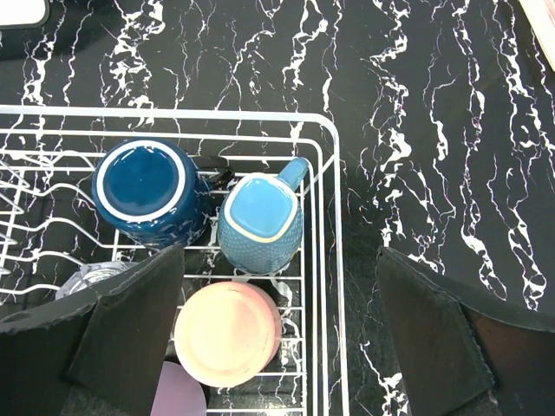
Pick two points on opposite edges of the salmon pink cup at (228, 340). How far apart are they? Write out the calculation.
Physical span: about 6.0 cm
Edge pixels: (228, 282), (228, 386)
Span in the image = 386 - 282 = 104 px
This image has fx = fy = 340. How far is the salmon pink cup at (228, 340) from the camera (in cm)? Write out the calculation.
Depth = focal length * physical span / span in the image = 340 * 6.0 / 104 = 19.6 cm
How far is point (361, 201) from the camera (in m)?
0.387
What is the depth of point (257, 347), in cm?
20.1
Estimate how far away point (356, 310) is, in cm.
35.5
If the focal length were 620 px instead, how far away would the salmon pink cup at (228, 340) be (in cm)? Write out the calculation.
Depth = focal length * physical span / span in the image = 620 * 6.0 / 104 = 35.8 cm
